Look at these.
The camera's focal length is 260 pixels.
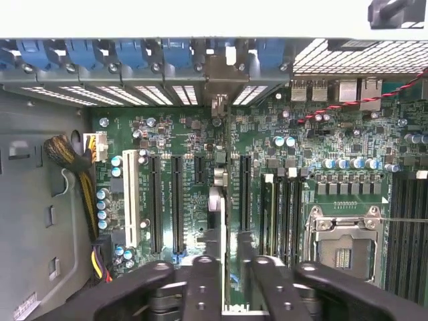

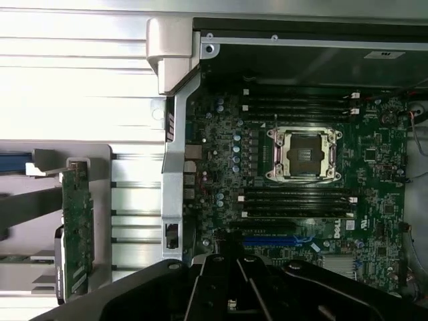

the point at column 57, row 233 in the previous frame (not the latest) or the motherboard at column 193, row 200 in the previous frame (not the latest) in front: point at column 57, row 233 in the previous frame (not the latest)
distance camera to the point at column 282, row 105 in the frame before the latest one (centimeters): 23.5
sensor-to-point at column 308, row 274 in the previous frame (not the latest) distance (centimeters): 9.8
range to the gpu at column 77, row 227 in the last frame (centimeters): 30.9
